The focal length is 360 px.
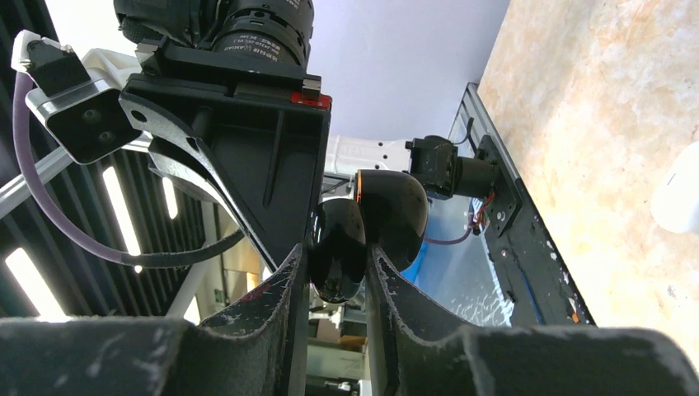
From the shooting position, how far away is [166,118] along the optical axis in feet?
0.540

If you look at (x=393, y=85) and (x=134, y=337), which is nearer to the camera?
(x=134, y=337)

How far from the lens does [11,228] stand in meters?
2.027

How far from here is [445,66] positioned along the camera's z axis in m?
0.767

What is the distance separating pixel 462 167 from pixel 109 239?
10.638 ft

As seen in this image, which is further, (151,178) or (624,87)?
(151,178)

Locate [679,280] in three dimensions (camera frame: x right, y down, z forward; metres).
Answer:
(0.235, 0.057, 0.251)

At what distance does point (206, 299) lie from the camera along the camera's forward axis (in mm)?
4067

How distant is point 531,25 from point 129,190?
11.290 feet

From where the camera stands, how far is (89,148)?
0.207 m

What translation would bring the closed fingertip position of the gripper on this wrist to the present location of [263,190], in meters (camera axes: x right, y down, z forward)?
(-0.037, -0.025, 0.018)

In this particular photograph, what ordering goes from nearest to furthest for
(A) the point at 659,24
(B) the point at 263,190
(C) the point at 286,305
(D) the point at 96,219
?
(C) the point at 286,305, (B) the point at 263,190, (A) the point at 659,24, (D) the point at 96,219

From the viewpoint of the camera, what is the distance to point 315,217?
0.440 feet

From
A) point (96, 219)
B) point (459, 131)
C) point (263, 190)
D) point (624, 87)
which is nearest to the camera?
point (263, 190)

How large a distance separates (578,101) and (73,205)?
3012 mm

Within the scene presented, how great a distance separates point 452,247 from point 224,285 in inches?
151.40

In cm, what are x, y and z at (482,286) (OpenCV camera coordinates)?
(20.7, 13.4, 55.4)

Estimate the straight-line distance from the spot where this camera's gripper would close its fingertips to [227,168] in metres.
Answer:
0.069

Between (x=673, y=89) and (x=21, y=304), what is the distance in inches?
119.33

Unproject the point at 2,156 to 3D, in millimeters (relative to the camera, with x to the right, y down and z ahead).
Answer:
(-1897, -240, 1923)

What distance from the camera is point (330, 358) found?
17.199 ft

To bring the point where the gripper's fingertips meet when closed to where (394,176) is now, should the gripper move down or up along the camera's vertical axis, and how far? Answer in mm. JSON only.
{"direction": "up", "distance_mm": 30}

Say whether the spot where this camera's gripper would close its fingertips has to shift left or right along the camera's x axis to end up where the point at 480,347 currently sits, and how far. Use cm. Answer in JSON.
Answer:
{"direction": "right", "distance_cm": 1.7}

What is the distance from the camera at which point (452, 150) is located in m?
0.548

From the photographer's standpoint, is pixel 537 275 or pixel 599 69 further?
pixel 537 275

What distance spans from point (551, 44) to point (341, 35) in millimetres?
417

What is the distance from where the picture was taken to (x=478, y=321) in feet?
1.799
